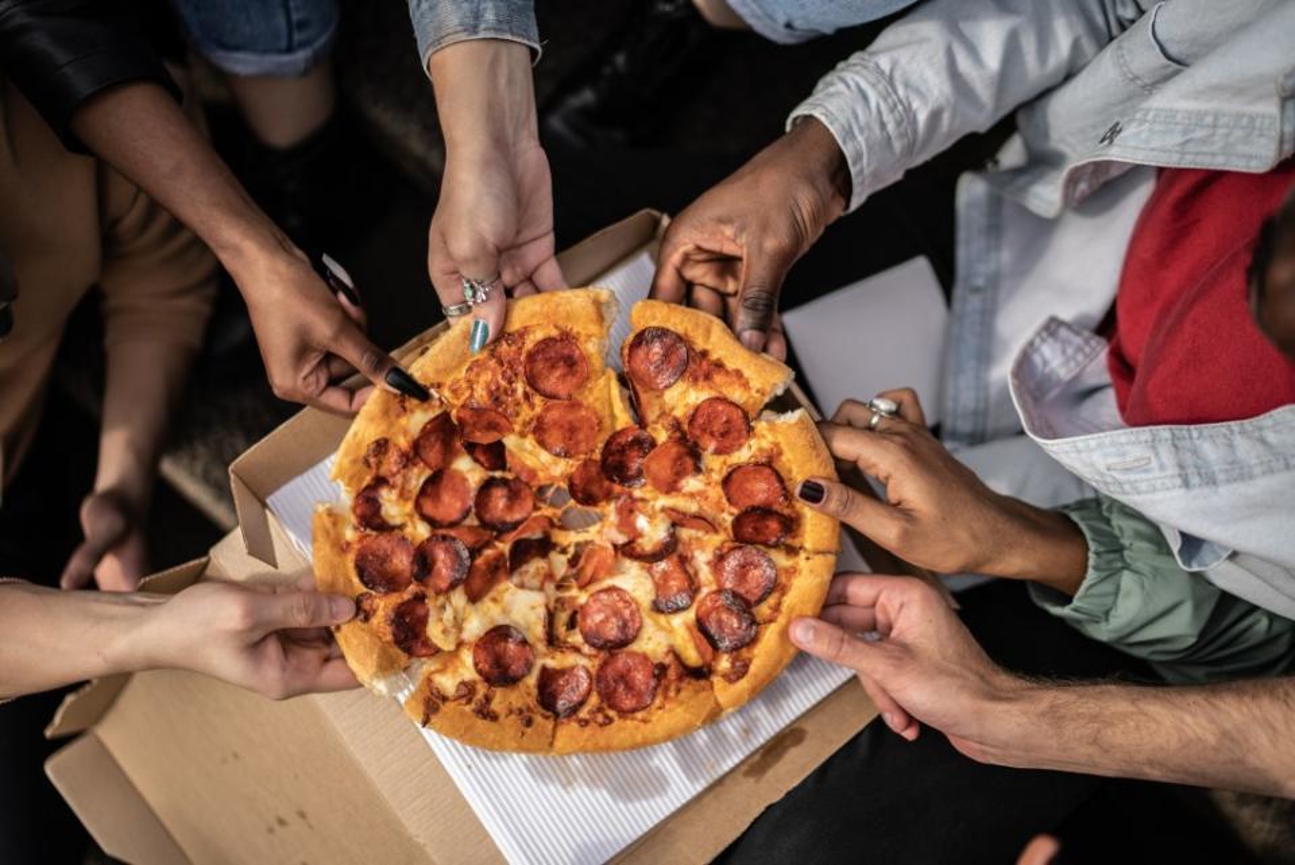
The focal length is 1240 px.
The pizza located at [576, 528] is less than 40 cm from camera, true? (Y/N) N
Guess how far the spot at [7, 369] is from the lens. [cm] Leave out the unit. 75.8
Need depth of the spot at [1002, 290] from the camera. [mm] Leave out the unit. 844
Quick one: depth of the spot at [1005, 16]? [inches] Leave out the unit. 29.5
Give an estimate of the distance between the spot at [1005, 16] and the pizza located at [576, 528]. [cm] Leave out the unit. 40.6
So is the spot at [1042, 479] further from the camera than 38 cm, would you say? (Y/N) Y
